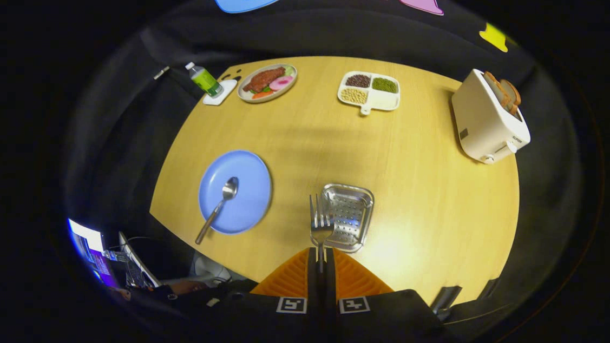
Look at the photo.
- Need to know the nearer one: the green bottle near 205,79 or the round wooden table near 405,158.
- Looks like the round wooden table.
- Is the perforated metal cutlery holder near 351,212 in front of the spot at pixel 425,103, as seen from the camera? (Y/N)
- Y.
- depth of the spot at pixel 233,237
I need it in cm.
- The camera is 36.0 cm from the spot at pixel 233,237.
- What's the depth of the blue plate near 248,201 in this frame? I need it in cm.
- Roughly 37.1 cm from the viewpoint.
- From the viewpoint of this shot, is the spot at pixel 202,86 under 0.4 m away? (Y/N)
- N.
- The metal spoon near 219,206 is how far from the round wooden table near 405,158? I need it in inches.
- My estimate is 16.9 in.
